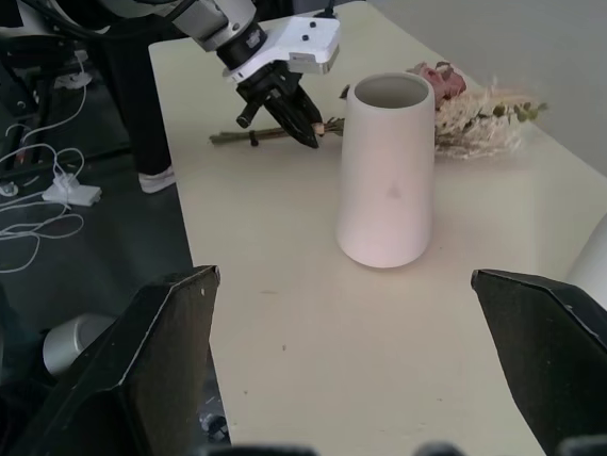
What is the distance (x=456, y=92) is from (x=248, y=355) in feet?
1.03

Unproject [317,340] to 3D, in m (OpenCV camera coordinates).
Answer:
(0.011, 0.084, 0.311)

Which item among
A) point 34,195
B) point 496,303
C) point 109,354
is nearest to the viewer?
point 109,354

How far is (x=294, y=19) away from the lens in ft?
1.34

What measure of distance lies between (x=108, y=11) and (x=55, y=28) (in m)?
0.04

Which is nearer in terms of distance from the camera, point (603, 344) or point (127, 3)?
point (603, 344)

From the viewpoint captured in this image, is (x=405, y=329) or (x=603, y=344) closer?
(x=603, y=344)

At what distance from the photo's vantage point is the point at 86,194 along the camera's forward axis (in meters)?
1.55

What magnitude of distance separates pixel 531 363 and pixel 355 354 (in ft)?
0.76

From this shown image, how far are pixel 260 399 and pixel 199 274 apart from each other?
22.0 cm

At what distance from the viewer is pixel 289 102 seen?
42.2 centimetres

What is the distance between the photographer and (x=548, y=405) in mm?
72

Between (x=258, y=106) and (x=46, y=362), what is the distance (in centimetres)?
34.6

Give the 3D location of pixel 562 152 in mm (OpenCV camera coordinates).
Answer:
(277, -80, 443)

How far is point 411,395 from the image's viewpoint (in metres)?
0.28

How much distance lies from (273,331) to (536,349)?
0.26 metres

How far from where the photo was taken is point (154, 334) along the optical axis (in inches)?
2.58

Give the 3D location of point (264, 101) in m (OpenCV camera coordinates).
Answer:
(-0.038, -0.125, 0.420)

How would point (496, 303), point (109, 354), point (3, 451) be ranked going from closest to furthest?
1. point (109, 354)
2. point (496, 303)
3. point (3, 451)

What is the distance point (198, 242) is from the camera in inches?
15.46

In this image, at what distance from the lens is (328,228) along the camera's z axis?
39.0 cm

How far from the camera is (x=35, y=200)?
1.59 m

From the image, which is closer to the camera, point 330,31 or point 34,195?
point 330,31
